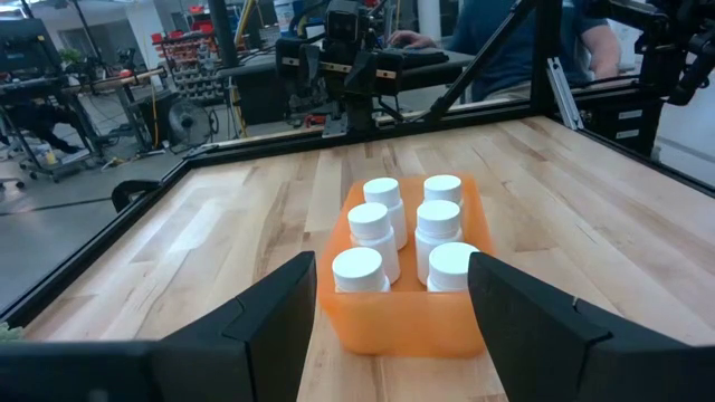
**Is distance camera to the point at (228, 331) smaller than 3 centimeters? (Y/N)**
N

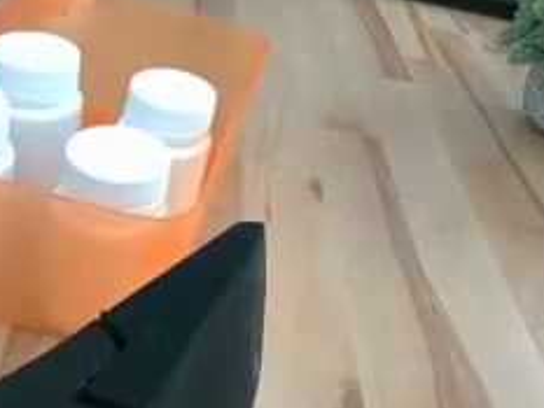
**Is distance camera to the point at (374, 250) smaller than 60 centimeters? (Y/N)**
Y

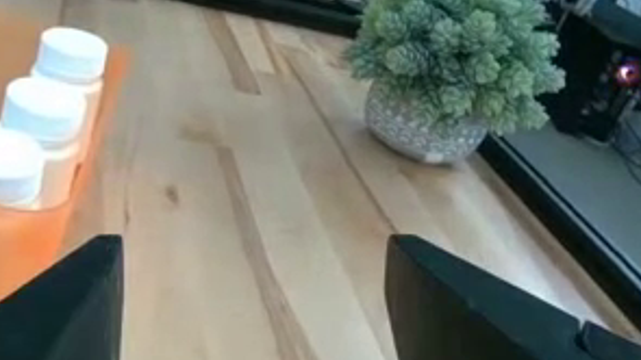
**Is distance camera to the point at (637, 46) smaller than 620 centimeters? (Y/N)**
Y

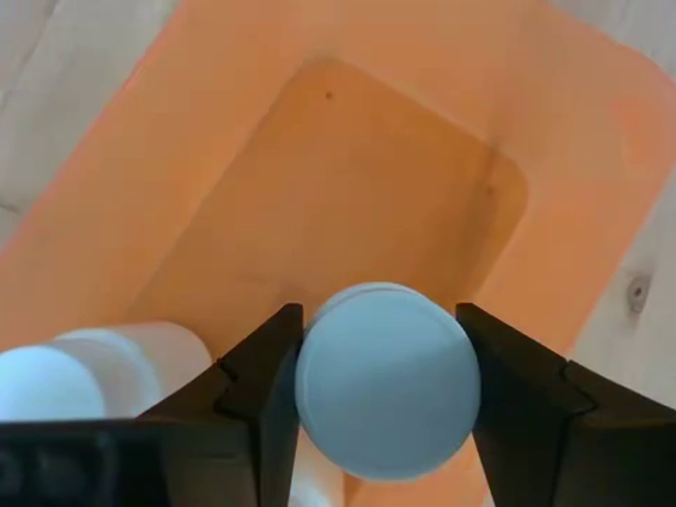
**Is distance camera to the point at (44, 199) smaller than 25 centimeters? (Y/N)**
Y

